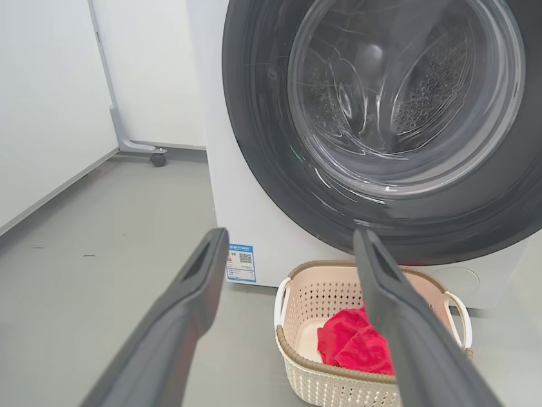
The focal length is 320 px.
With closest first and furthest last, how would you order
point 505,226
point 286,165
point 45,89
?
1. point 505,226
2. point 286,165
3. point 45,89

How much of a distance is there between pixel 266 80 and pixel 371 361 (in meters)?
0.434

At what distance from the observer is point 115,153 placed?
1.453m

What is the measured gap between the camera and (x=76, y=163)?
1.111 meters

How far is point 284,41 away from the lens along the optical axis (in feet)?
1.425

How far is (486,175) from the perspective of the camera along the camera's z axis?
0.421 meters

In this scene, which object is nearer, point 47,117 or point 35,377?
point 35,377

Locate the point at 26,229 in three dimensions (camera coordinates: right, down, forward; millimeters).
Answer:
(-712, 77, 975)

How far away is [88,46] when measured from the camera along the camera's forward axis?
1.077 meters

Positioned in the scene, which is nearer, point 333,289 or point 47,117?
point 333,289

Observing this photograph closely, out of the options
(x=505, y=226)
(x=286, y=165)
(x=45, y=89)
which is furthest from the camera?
(x=45, y=89)

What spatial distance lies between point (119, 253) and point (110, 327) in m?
0.242

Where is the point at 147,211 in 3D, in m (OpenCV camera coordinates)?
(-0.384, 0.028, 1.036)

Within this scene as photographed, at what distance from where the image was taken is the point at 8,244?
0.918 metres

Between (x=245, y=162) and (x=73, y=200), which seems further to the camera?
(x=73, y=200)

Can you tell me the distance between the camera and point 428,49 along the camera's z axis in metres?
0.410

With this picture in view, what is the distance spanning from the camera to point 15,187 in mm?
888

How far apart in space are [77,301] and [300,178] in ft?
1.871

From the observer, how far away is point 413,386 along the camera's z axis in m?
0.061

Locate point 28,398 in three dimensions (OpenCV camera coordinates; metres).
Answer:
(-0.394, 0.316, 0.546)

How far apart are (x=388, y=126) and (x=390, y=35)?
13.3 cm

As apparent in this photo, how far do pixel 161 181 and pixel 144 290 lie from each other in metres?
0.559

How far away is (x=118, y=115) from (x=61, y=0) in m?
0.435
